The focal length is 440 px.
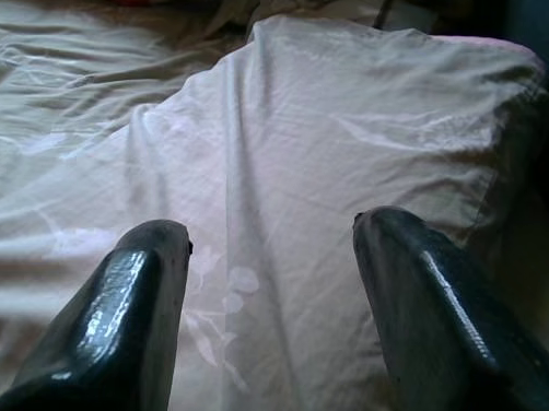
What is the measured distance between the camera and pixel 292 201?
1.037 feet

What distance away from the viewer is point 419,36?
0.506 meters

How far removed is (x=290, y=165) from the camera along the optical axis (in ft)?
1.150

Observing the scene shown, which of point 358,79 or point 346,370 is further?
point 358,79

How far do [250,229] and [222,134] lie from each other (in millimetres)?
131

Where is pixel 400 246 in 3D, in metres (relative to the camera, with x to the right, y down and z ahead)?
(0.023, 0.008, 0.080)

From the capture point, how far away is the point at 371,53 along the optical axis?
489 mm

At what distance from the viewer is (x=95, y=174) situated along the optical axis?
0.358 meters

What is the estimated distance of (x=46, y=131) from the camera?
1.880 feet

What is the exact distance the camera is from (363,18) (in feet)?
2.210

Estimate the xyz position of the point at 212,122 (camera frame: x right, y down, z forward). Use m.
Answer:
(-0.058, -0.077, 0.411)

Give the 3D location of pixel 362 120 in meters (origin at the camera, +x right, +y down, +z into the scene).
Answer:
(0.078, -0.075, 0.393)

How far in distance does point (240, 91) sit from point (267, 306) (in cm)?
27.6

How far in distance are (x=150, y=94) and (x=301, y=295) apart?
19.02 inches

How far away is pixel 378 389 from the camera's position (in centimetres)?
22.1

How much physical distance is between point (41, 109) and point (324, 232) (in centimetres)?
50.4

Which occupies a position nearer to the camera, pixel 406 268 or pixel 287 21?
pixel 406 268

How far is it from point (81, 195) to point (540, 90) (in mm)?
440

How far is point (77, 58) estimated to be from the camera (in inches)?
27.80

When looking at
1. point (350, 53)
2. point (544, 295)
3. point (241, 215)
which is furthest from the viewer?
point (350, 53)

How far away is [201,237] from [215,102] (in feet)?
0.633

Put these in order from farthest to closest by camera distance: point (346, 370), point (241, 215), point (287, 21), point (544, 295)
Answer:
1. point (287, 21)
2. point (544, 295)
3. point (241, 215)
4. point (346, 370)

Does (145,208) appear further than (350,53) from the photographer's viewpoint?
No
